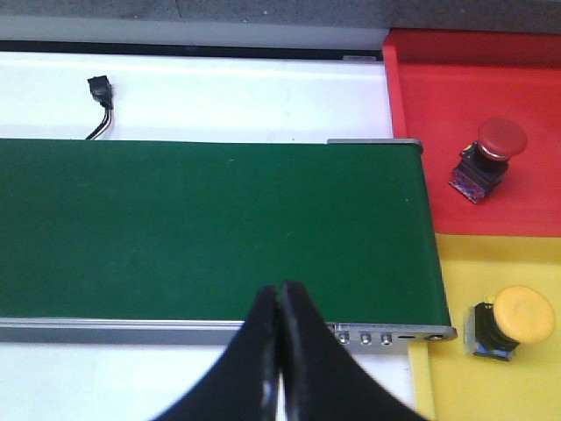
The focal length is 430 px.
Which is closer to the fingertips of the gripper in this image, the red button located at (x=503, y=139) or the yellow button located at (x=524, y=316)? -> The yellow button.
Please indicate whether the red plastic tray located at (x=452, y=81) is to the right or left of the gripper jaws in the image. -> Right.
In this image, which way should the gripper move vertically to get closer to the red plastic tray located at (x=452, y=81)? Answer up or down. -> Up.
Is the yellow button located at (x=524, y=316) farther from or closer to the camera than the red plastic tray located at (x=452, y=81)? State which. -> Closer.
